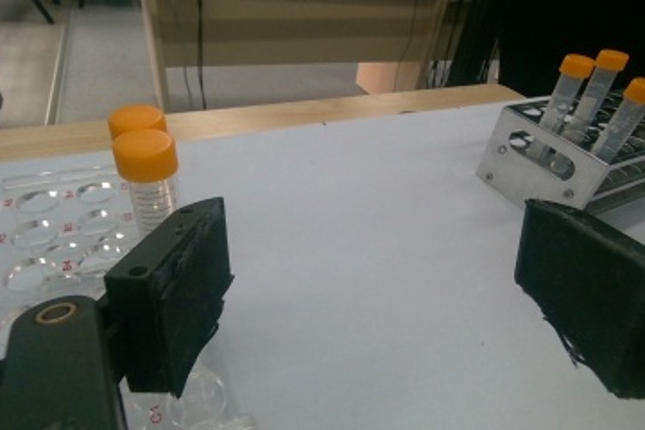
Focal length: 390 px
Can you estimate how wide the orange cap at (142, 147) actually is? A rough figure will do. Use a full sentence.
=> The real width of the orange cap at (142, 147) is roughly 2 cm.
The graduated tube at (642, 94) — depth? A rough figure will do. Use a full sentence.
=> The distance from the camera to the graduated tube at (642, 94) is 26 cm.
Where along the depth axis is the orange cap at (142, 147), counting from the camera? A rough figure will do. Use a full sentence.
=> The scene depth at the orange cap at (142, 147) is 14 cm.
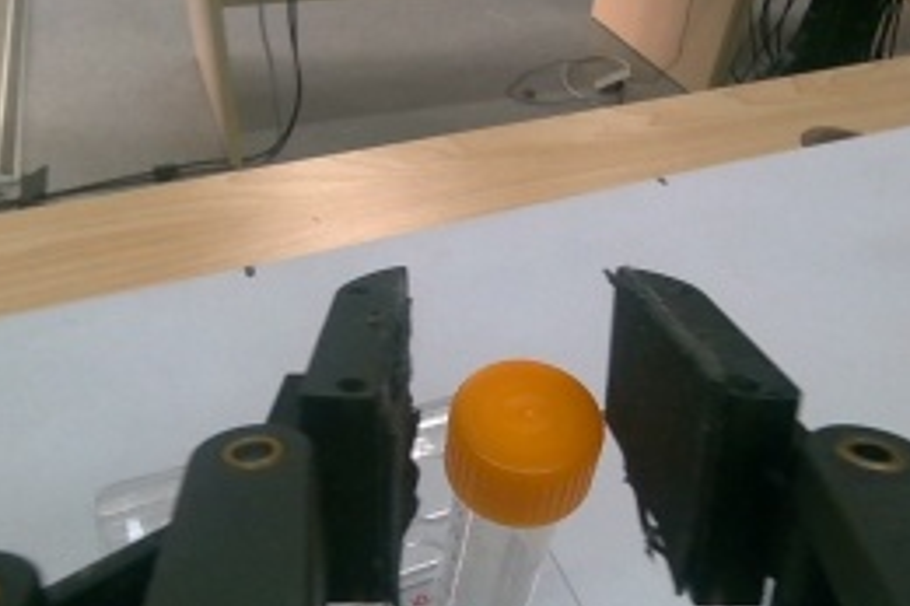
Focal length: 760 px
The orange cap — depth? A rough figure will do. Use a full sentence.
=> The distance from the camera to the orange cap is 9 cm.
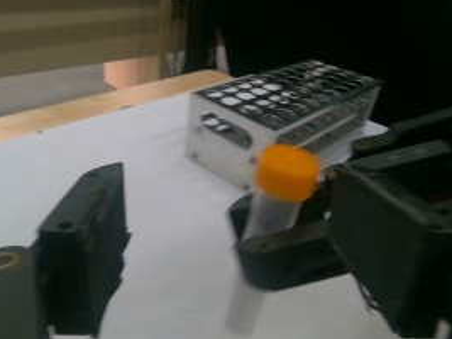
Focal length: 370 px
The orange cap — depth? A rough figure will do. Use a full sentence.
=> The distance from the camera to the orange cap is 12 cm.
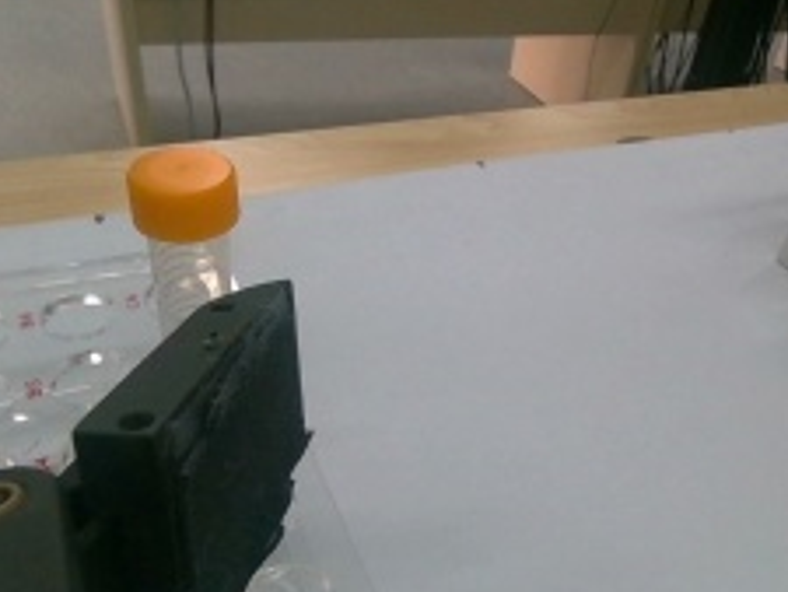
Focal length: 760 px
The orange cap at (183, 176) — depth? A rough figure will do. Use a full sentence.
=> The distance from the camera to the orange cap at (183, 176) is 15 cm.
